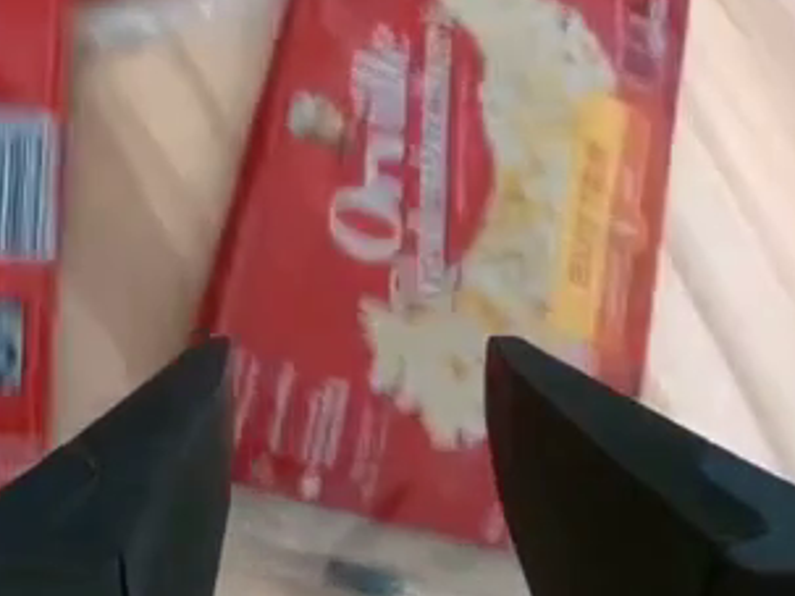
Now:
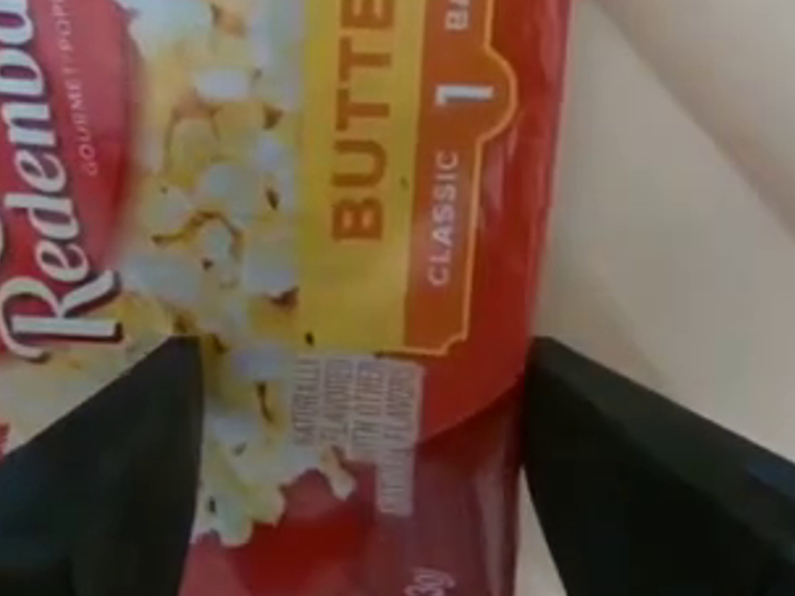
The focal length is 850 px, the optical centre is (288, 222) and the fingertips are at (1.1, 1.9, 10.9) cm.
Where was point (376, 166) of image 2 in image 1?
[588, 251]
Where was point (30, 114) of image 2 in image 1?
[434, 178]
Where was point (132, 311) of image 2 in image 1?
[464, 296]
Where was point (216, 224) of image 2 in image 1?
[516, 259]
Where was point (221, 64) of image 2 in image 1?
[532, 183]
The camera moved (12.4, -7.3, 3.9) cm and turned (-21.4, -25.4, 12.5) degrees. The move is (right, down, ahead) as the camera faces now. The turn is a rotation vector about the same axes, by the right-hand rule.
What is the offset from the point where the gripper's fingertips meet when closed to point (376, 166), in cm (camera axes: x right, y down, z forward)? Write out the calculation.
In image 1: (588, 251)
Lens distortion: small
Without the rotation = (588, 251) rotated by (21.4, 25.4, -12.5) degrees = (1150, -285)
Parallax in x = 1150 − 376 = 774 px
Pixels from centre = 1150 − 288 = 862 px
Depth = (focal length × move right − pixels from centre × move ahead) ÷ parallax = (850 × 12.4 − 862 × 3.9) ÷ 774 = (10540 − 3361.8) ÷ 774 = 7178.2 ÷ 774 = 9.3 cm
Right of the camera = (x − centre x) × depth ÷ focal length = (376 − 288) × 9.3 ÷ 850 = 1.0 cm
Down from the camera = (y − centre y) × depth ÷ focal length = (166 − 222) × 9.3 ÷ 850 = -0.6 cm
From the fingertips = (right, down, depth) − fingertips = (1.0, -0.6, 9.3) − (1.1, 1.9, 10.9) = (-0.1, -2.5, -1.6) cm
If I closed now, would that point be between the fingertips? no
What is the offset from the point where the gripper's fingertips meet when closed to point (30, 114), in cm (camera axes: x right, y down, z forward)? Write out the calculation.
In image 1: (434, 178)
Lens distortion: small
Without the rotation = (434, 178) rotated by (21.4, 25.4, -12.5) degrees = (874, -310)
Parallax in x = 874 − 30 = 844 px
Pixels from centre = 874 − 288 = 586 px
Depth = (focal length × move right − pixels from centre × move ahead) ÷ parallax = (850 × 12.4 − 586 × 3.9) ÷ 844 = (10540 − 2285.4) ÷ 844 = 8254.6 ÷ 844 = 9.8 cm
Right of the camera = (x − centre x) × depth ÷ focal length = (30 − 288) × 9.8 ÷ 850 = -3.0 cm
Down from the camera = (y − centre y) × depth ÷ focal length = (114 − 222) × 9.8 ÷ 850 = -1.2 cm
From the fingertips = (right, down, depth) − fingertips = (-3.0, -1.2, 9.8) − (1.1, 1.9, 10.9) = (-4.1, -3.1, -1.1) cm
If I closed now, would that point be between the fingertips? no
